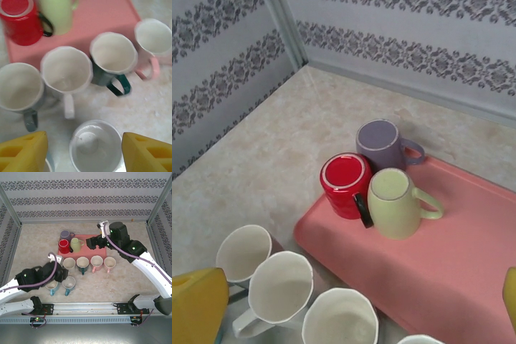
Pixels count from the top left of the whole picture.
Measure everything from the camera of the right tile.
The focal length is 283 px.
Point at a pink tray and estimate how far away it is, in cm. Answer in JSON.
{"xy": [479, 244], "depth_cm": 43.0}
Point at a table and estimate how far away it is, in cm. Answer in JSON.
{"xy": [278, 122], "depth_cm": 69.1}
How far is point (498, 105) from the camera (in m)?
0.582
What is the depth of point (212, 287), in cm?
8.5
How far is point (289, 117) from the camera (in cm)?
69.3
